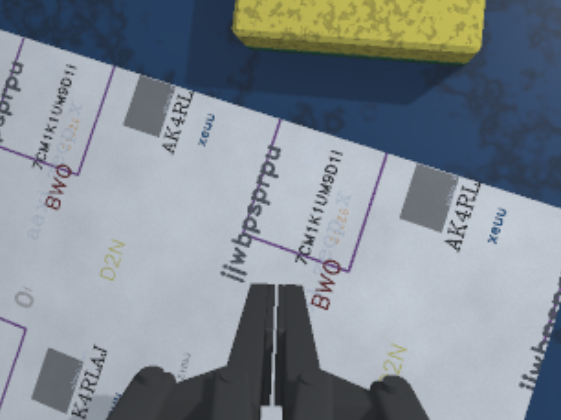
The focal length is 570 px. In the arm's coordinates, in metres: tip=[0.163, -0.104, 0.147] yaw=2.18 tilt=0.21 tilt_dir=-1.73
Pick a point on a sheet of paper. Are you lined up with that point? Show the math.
Sheet of paper: pixel (151, 257)
Where the gripper would land: (302, 276)
Offset right in the image ≈ -0.065 m
Offset up in the image ≈ 0.004 m
Image right, in the arm's axes = (cos(yaw), sin(yaw)) = (cos(2.18), sin(2.18)) = (-0.572, 0.820)
Image up, in the arm's axes = (-sin(yaw), cos(yaw)) = (-0.820, -0.572)
Move = offset right * image right + offset up * image up = -0.065 * (-0.572, 0.820) + 0.004 * (-0.820, -0.572) = (0.034, -0.056) m
Goal = tip + move = (0.163, -0.104) + (0.034, -0.056) = (0.197, -0.160) m
Distance to move = sqrt(0.034^2 + (-0.056)^2) = 0.066 m
Lined up (within 0.02 m)? 0.066 >= 0.02, so no
